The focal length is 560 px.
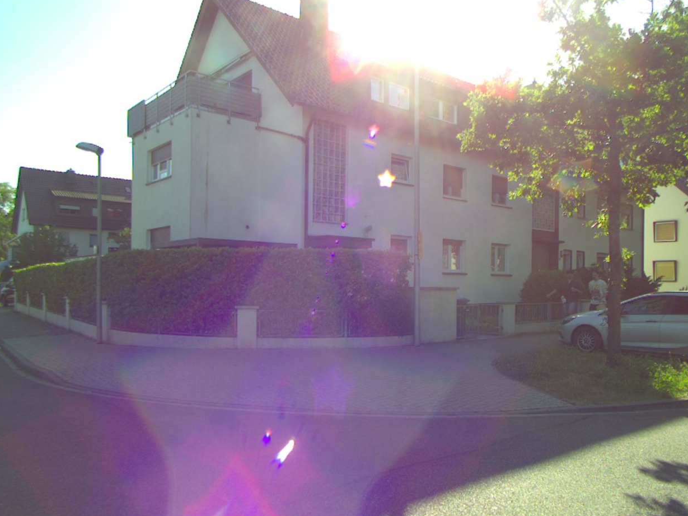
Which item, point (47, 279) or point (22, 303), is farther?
point (22, 303)

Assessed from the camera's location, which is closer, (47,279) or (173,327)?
(173,327)

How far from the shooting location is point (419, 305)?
41.4 ft

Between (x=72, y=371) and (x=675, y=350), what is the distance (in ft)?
35.7

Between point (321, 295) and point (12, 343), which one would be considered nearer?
point (321, 295)

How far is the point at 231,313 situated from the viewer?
11693 mm

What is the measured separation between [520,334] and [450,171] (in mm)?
8546

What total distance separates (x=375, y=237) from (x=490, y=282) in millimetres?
6773

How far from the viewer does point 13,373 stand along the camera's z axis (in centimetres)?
922

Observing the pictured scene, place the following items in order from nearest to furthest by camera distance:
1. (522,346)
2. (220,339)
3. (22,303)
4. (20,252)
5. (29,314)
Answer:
(220,339) < (522,346) < (29,314) < (22,303) < (20,252)

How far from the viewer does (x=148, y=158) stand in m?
20.0

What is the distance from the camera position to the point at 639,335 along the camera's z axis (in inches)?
474

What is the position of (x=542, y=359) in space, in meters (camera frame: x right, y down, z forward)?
(3.63, 1.79, 10.28)

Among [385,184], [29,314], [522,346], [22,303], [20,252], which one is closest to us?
[522,346]

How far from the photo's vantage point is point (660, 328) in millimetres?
11735

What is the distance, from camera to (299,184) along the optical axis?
1716 cm

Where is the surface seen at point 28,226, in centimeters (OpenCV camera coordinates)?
(-2955, -280, 5079)

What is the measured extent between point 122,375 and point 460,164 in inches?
655

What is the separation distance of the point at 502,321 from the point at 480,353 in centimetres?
457

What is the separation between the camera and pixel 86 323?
14922mm

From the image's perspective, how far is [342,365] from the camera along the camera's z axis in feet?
31.9

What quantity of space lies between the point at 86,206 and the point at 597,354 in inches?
1995

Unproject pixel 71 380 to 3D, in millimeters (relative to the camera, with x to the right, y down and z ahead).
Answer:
(-4348, 1883, 8627)
